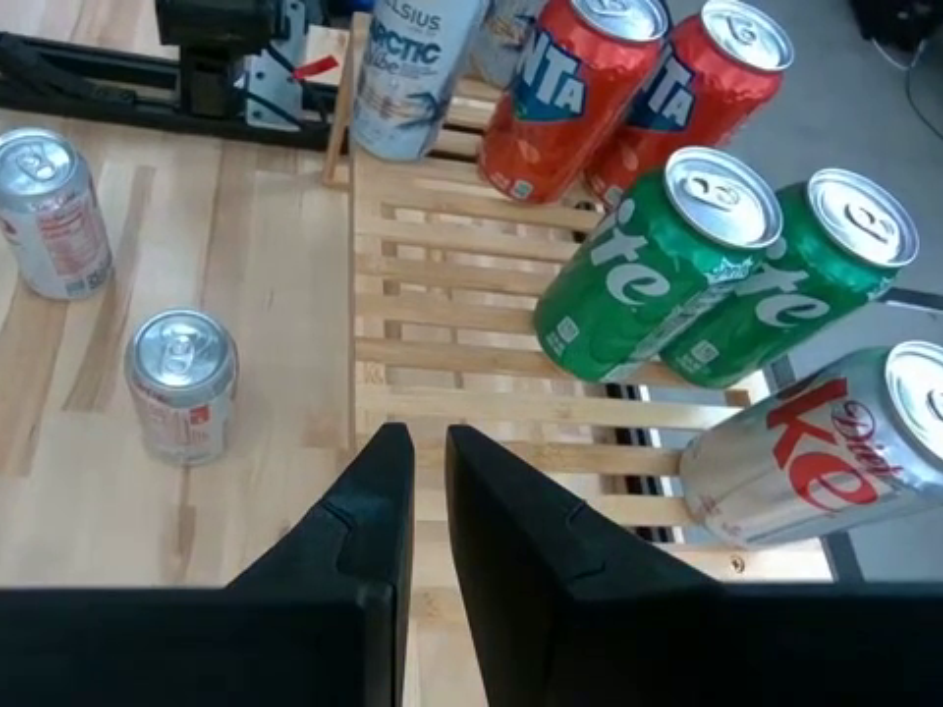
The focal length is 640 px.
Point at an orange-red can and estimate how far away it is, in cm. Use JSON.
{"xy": [592, 50], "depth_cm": 30.8}
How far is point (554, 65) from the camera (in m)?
0.322
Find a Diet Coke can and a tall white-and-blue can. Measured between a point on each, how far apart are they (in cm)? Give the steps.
Diet Coke can: at (877, 442), depth: about 23.3 cm
Tall white-and-blue can: at (417, 52), depth: about 31.9 cm
Difference in the image plane: about 24.7 cm
Depth difference = 31.9 - 23.3 = 8.6 cm
Straight-line distance = sqrt(difference in the image plane^2 + depth difference^2) = sqrt(24.7^2 + 8.6^2) = 26.2 cm
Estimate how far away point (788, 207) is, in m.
0.281
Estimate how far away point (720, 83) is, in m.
0.327
